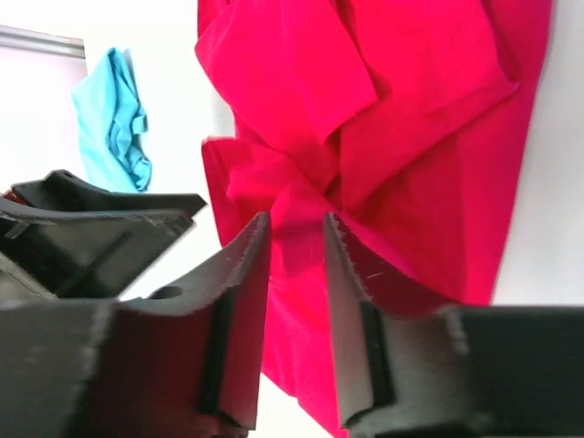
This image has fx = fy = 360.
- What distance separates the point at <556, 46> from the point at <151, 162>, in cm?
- 47.2 cm
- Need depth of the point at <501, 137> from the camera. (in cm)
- 18.8 cm
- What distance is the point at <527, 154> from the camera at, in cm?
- 18.9 cm
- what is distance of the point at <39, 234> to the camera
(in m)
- 0.195 m
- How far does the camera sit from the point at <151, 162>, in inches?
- 20.1 in
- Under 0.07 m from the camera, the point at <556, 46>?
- no
